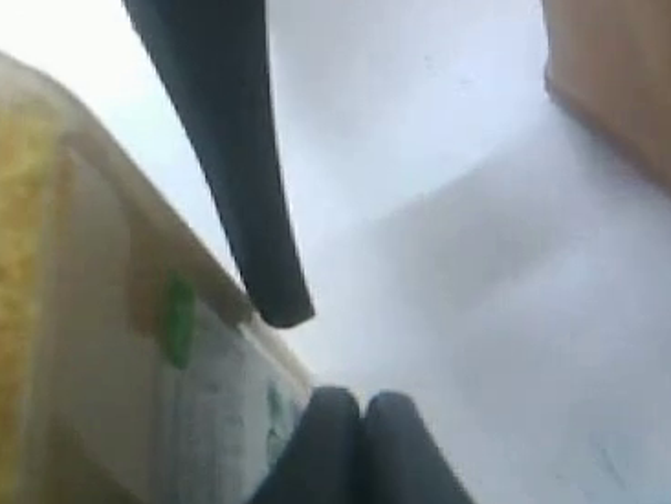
### Guess how far the point at [506, 125] is from the lens. Round it.
22 centimetres

### Measure how far the point at [523, 402] and the point at [638, 279] are from each other. Round it.
4 centimetres

### Please report the distance between the lens and the point at [523, 402]. Round it.
19 centimetres

### is the point at [638, 279] closer than 25 centimetres to the camera
Yes

